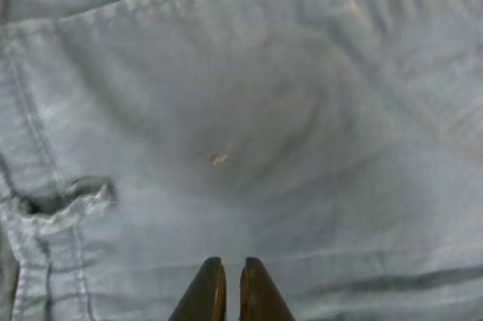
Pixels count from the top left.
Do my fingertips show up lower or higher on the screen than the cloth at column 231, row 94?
lower
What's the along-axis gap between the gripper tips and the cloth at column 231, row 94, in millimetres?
120 mm
